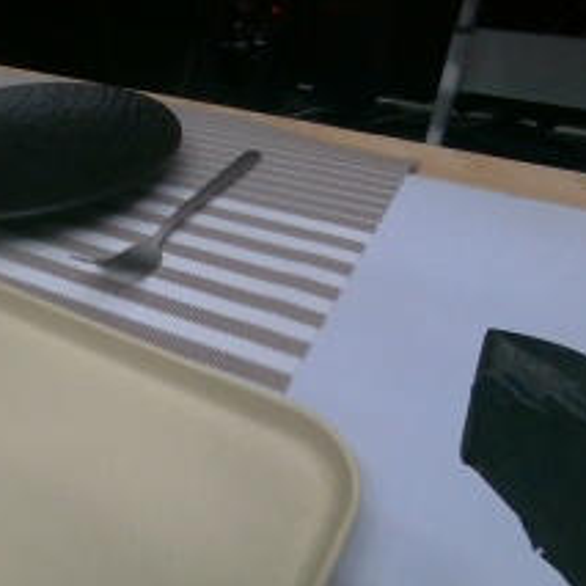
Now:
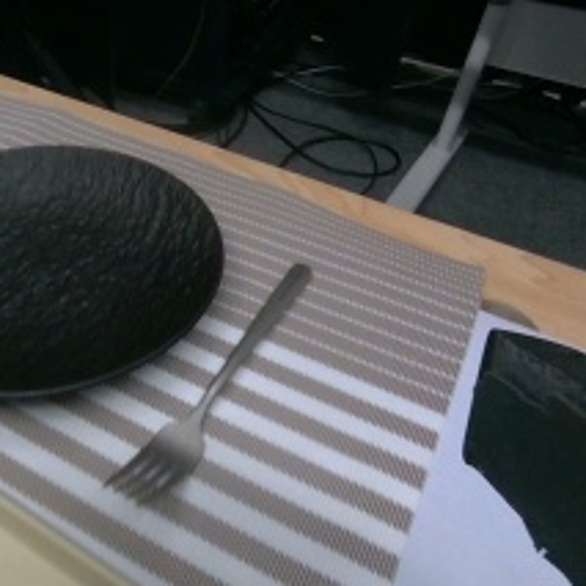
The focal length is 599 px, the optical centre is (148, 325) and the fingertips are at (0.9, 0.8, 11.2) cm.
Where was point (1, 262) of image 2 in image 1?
out of view
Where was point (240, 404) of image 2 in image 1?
[195, 234]
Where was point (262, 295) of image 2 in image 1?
[215, 171]
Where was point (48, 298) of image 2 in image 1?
[32, 177]
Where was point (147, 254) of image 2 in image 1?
[118, 144]
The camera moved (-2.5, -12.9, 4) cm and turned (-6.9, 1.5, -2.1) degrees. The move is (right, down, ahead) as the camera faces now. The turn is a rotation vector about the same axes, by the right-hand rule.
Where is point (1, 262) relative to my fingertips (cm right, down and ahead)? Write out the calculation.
In image 1: out of view, so can't triangulate
Depth ~ 34.7 cm
Right of the camera = (x - centre x) * depth / focal length = (1 - 148) * 34.7 / 599 = -8.5 cm
Down from the camera = (y - centre y) * depth / focal length = (262 - 325) * 34.7 / 599 = -3.6 cm
From the fingertips = (right, down, depth) - fingertips = (-8.5, -3.6, 34.7) - (0.9, 0.8, 11.2) = (-9.4, -4.4, 23.5) cm
Between the fingers? no
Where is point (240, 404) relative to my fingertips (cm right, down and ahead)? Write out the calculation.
In image 1: (195, 234)
Lens distortion: small
Corrected for the turn = (195, 234) rotated by (6.9, -1.5, 2.1) degrees = (185, 160)
Parallax in y = 160 - 404 = -244 px
Pixels from centre = 160 - 325 = -165 px
Depth = (focal length * move down - pixels from centre * move ahead) / parallax = (599 * (-12.9) - (-165) * 4) / (-244) = (-7727.1 - (-660)) / (-244) = -7067.1 / (-244) = 29.0 cm
Right of the camera = (x - centre x) * depth / focal length = (240 - 148) * 29.0 / 599 = 4.5 cm
Down from the camera = (y - centre y) * depth / focal length = (404 - 325) * 29.0 / 599 = 3.8 cm
From the fingertips = (right, down, depth) - fingertips = (4.5, 3.8, 29.0) - (0.9, 0.8, 11.2) = (3.6, 3.0, 17.8) cm
Between the fingers? no
